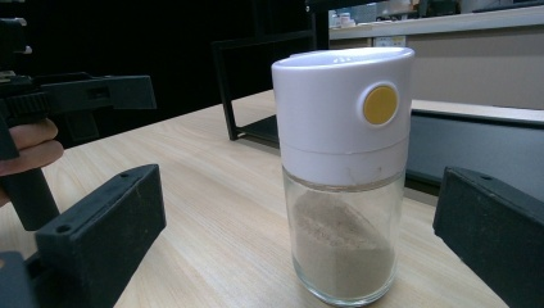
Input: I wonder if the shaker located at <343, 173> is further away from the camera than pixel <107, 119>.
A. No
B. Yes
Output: A
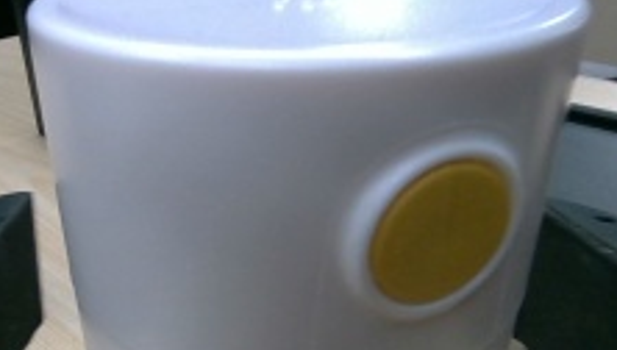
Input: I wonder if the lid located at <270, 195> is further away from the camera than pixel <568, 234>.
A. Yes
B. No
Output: B
